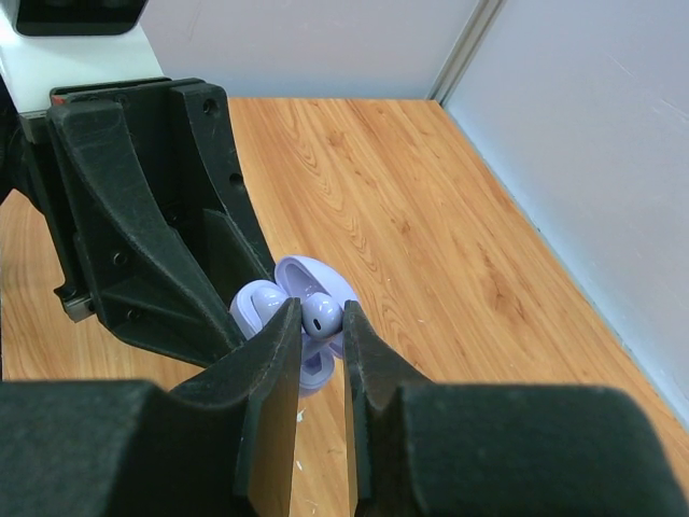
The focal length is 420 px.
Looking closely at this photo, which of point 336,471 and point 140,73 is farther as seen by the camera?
point 336,471

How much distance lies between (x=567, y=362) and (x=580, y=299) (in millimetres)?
126

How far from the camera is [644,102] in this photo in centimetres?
55.1

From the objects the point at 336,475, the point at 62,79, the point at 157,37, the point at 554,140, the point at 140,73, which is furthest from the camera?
the point at 554,140

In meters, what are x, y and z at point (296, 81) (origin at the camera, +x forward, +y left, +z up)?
(0.705, 0.076, 0.295)

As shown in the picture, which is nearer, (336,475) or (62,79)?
(62,79)

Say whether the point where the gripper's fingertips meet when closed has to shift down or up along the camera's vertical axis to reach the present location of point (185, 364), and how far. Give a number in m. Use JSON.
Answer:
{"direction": "down", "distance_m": 0.083}

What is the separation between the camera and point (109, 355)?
0.378 meters

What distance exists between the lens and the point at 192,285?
0.157 metres

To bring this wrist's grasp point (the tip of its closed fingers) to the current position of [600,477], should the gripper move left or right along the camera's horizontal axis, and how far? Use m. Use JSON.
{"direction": "right", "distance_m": 0.025}

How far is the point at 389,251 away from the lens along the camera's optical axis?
561mm

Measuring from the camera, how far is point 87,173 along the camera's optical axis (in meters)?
0.140

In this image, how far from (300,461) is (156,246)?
11.55 inches

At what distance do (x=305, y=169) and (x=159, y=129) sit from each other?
1.430 ft

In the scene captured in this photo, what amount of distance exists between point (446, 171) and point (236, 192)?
22.85 inches

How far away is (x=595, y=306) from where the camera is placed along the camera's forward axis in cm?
63.5

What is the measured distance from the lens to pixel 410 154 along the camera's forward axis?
0.705 meters

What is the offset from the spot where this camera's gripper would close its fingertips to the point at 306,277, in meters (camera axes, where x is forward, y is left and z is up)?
(0.016, 0.007, 0.011)

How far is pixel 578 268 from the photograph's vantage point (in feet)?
2.178

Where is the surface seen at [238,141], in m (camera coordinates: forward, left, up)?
(0.593, 0.146, 0.162)

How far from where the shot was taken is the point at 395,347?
18.78 inches

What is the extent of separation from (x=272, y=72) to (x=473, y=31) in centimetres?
37.4

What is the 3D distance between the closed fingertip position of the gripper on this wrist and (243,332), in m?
0.035

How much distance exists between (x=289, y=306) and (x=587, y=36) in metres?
0.683

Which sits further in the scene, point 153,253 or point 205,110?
point 205,110

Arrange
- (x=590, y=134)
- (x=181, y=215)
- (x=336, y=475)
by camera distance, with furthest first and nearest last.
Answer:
(x=590, y=134) → (x=336, y=475) → (x=181, y=215)

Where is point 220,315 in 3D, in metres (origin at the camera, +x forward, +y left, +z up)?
(0.159, 0.046, -0.023)
